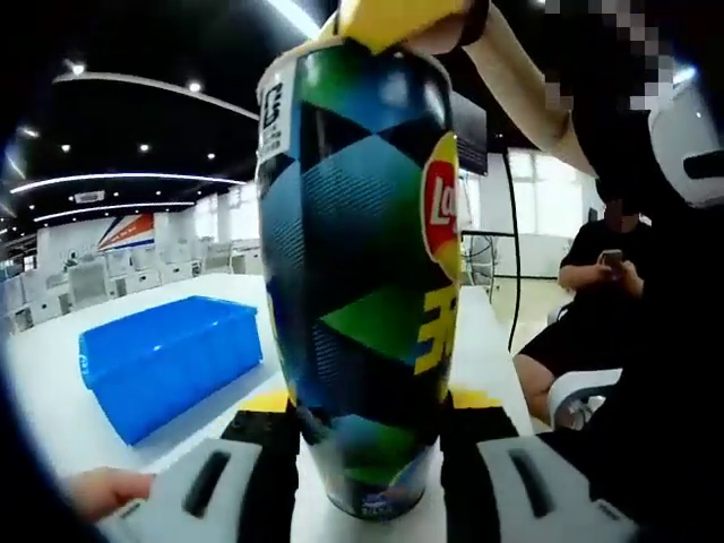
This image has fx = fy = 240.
distant one of point (275, 309), point (206, 334) = Point (206, 334)
depth at the can located at (362, 294) = 52 mm
more distant: point (550, 203) or point (249, 120) = Point (550, 203)
estimated 3D distance, point (550, 203) to the can located at (362, 294) = 4999 mm
point (502, 401) distance to camera = 183 mm
point (412, 354) depth = 58 mm
